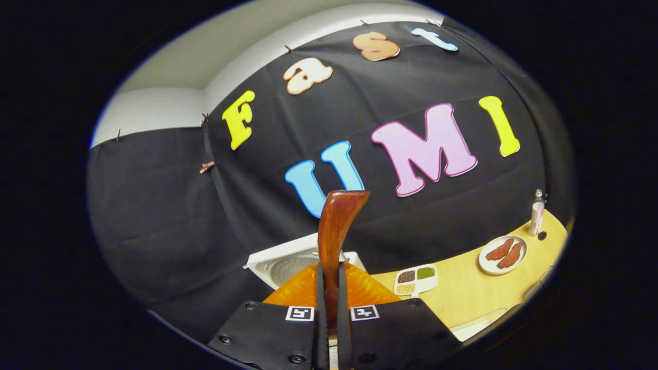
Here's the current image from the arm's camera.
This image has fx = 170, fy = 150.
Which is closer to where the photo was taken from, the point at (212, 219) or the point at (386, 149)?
The point at (386, 149)
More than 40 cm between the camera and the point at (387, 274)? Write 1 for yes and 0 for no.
1
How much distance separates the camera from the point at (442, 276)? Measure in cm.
39.0 cm
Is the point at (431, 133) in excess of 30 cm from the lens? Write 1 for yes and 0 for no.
1
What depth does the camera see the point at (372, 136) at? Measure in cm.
57.2 cm
